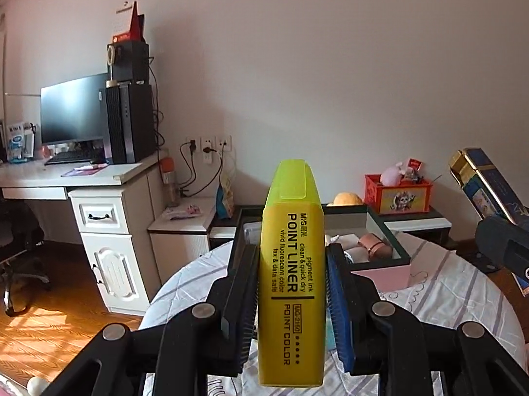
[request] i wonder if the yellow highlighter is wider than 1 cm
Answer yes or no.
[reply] Yes
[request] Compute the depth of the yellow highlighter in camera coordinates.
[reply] Along the camera's viewing axis, the yellow highlighter is 10.5 cm out.
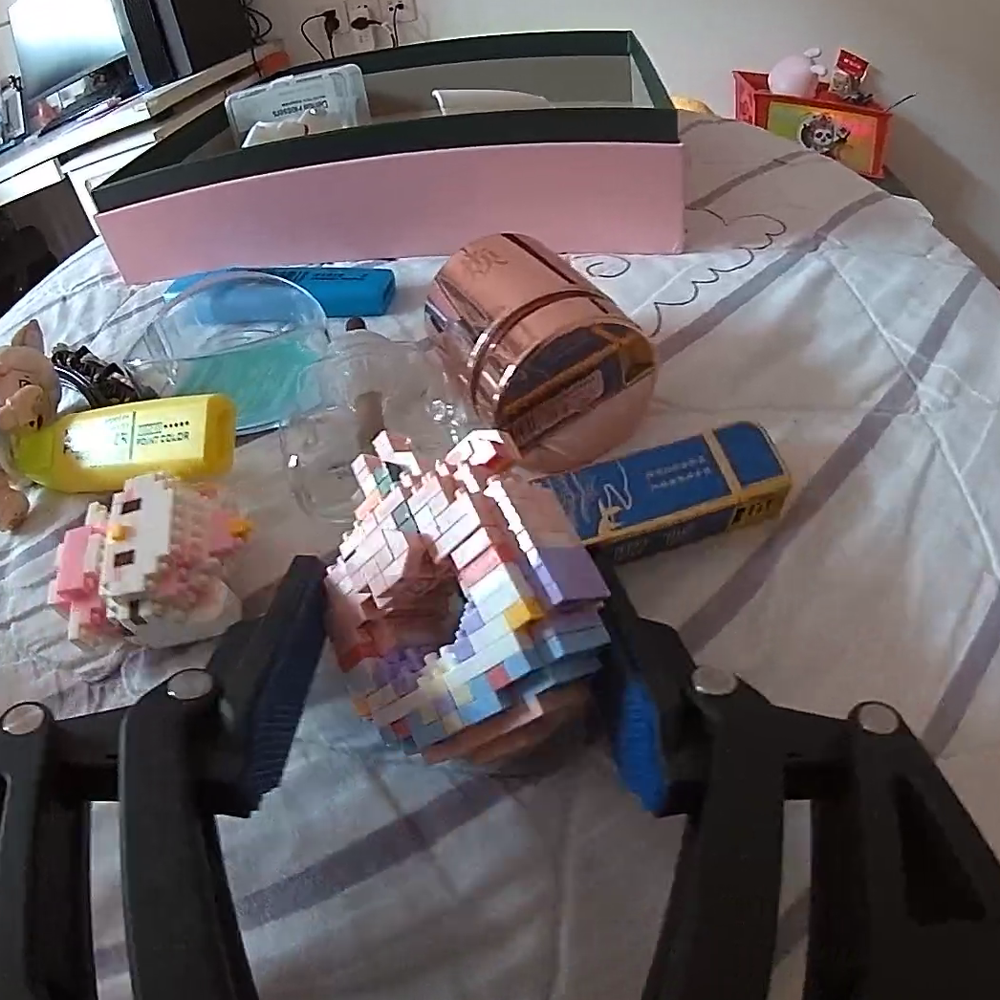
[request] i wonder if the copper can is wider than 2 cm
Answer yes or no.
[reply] Yes
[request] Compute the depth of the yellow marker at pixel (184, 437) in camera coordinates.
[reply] Along the camera's viewing axis, the yellow marker at pixel (184, 437) is 14.1 cm out.
